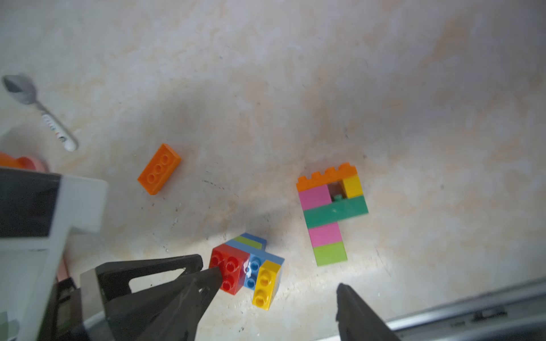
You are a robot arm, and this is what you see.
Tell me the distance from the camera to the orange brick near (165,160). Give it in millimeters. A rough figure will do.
Approx. 267 mm

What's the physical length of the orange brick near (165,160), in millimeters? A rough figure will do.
Approx. 66 mm

